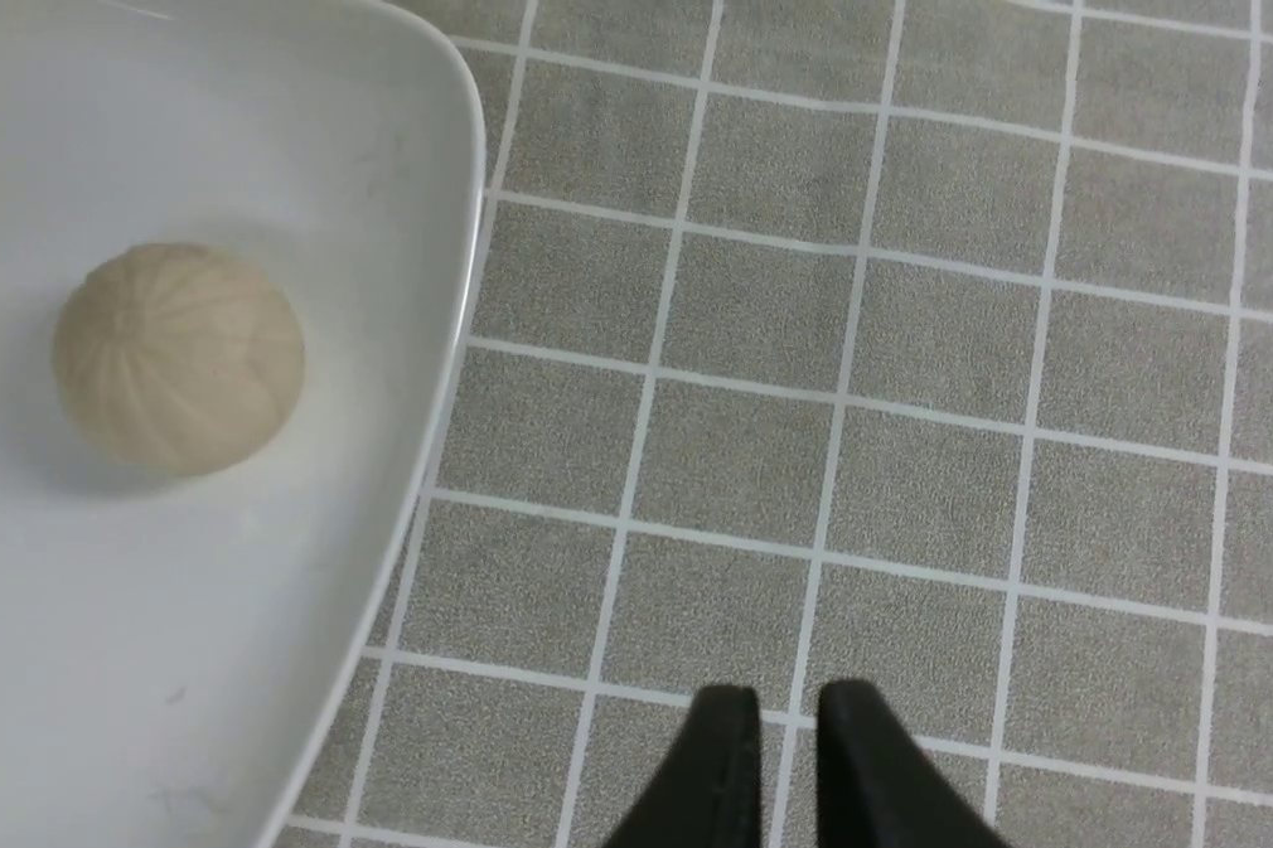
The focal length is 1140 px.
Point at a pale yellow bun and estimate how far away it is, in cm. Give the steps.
Position in the image: (177, 344)
Edges: (145, 466), (212, 249)
Size in the image = √((212 - 145)² + (466 - 249)²) = 227 px
Actual size ≈ 5.1 cm
Distance = focal length × actual size / size in the image = 1140 × 5.1 / 227 = 25.6 cm
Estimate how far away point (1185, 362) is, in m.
0.295
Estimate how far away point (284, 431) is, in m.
0.279
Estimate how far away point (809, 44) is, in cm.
31.5
